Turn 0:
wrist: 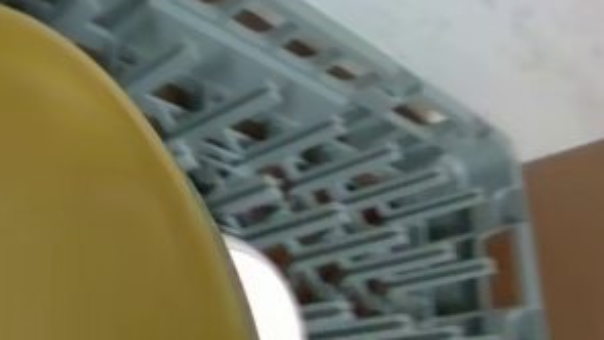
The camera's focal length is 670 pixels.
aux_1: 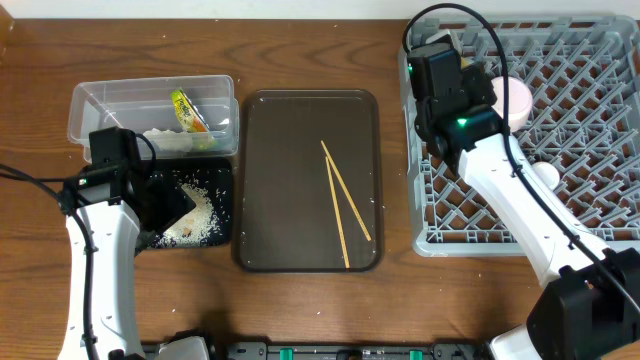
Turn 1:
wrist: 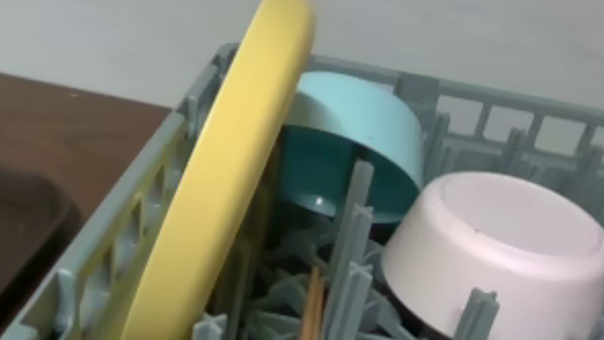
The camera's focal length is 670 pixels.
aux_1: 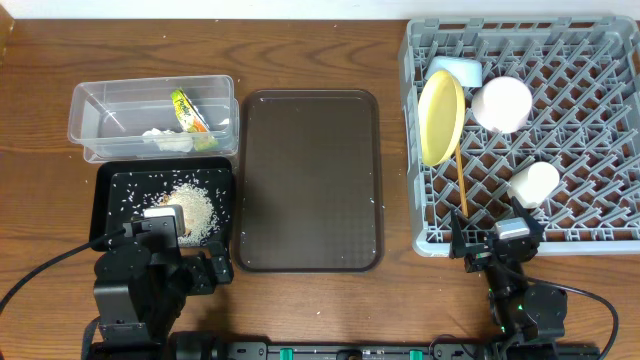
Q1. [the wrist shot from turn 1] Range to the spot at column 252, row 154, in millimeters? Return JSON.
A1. {"answer_mm": 230}

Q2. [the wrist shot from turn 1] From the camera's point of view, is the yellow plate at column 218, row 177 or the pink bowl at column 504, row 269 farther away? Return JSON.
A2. {"answer": "pink bowl"}

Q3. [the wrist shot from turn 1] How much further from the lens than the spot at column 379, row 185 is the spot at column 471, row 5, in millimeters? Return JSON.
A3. {"answer_mm": 139}

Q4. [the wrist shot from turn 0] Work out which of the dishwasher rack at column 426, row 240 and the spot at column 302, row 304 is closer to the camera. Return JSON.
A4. {"answer": "spot at column 302, row 304"}

